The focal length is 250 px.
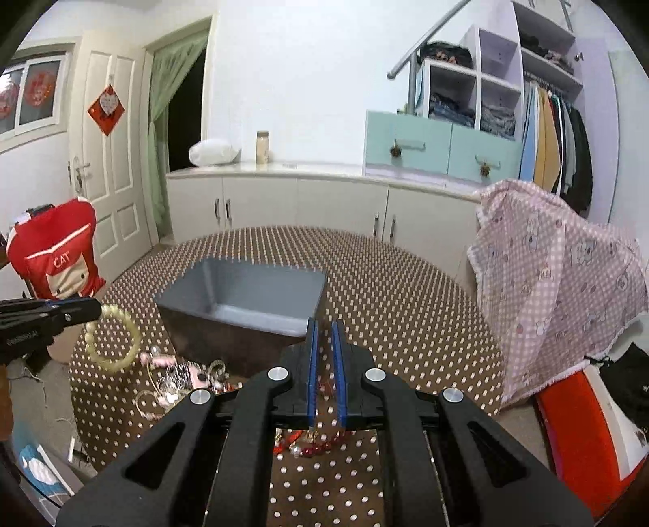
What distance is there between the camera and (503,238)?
778mm

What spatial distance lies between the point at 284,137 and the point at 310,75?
16.72 inches

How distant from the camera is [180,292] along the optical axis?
0.221 metres

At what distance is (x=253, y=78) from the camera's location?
121.8 centimetres

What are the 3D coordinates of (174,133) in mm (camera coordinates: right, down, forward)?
(-1447, -1273, 1871)

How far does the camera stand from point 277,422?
0.060 meters

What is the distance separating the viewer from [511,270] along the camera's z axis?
2.309 ft

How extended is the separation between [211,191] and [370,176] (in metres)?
0.749

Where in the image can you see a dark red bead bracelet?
(320,437)

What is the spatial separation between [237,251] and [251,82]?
141.3cm

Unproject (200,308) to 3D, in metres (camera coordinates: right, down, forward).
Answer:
(-0.140, 0.050, 0.257)

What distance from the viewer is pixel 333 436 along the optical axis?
15.9 centimetres

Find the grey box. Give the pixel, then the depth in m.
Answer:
(248, 302), 0.278 m

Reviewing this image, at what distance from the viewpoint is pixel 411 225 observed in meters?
0.981

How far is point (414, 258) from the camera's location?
441mm

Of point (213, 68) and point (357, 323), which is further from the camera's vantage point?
point (213, 68)

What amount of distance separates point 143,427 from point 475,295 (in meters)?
1.261

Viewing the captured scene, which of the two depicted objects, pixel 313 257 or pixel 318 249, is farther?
pixel 318 249

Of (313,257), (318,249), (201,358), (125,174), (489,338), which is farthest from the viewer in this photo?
(125,174)
